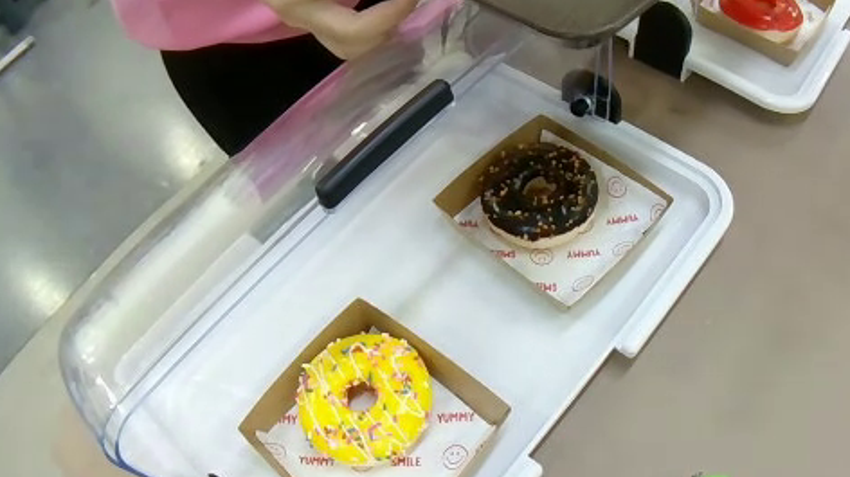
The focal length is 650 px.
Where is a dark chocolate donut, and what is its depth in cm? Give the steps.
Location: (539, 188)
Edges: (481, 191), (596, 191)
Size in the image = 596 - 481 = 115 px
Real size ~ 9.0 cm
Depth = focal length * real size / size in the image = 650 * 9.0 / 115 = 50.9 cm
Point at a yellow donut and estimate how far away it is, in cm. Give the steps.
Location: (382, 366)
Edges: (299, 399), (431, 399)
Size in the image = 431 - 299 = 132 px
Real size ~ 9.0 cm
Depth = focal length * real size / size in the image = 650 * 9.0 / 132 = 44.3 cm
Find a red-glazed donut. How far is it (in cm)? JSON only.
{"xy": [759, 6], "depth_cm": 59.3}
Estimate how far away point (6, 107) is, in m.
2.091
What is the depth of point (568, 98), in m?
0.529
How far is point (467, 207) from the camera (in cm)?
52.0
